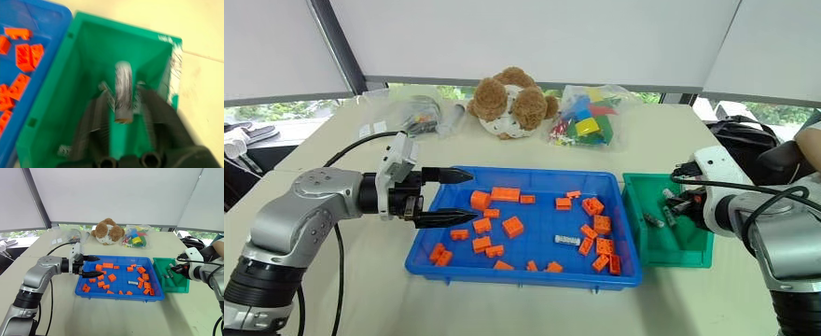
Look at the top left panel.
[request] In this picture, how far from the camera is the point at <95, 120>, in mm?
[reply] 69 millimeters
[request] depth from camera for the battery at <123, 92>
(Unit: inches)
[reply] 6.2 inches
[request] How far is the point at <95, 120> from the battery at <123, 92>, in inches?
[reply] 3.6 inches
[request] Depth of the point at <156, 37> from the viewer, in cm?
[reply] 15.0 centimeters
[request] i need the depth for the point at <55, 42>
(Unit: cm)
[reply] 15.6 centimeters
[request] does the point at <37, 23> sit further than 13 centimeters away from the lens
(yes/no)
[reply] yes
